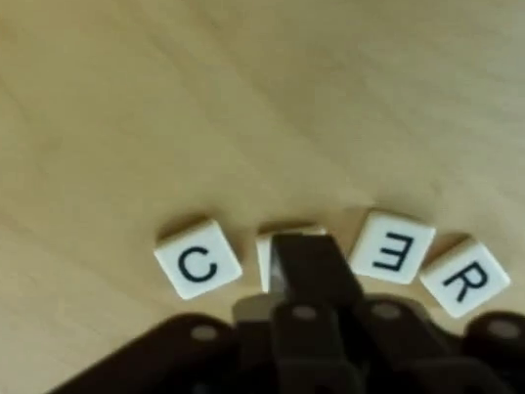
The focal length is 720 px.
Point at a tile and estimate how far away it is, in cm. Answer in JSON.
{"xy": [197, 259], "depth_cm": 19.3}
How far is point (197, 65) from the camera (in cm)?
17.3
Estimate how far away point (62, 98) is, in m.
0.175
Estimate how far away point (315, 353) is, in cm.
11.5
